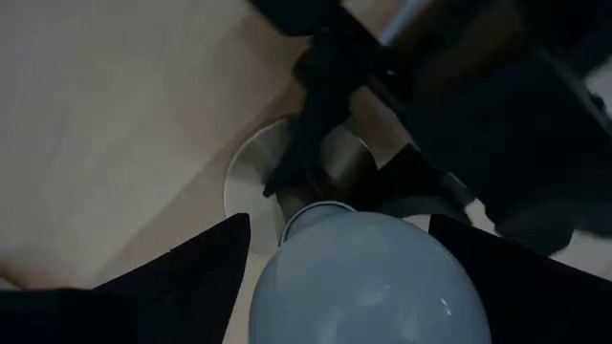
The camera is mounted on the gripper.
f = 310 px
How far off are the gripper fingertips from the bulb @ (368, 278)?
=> 4.3 centimeters.
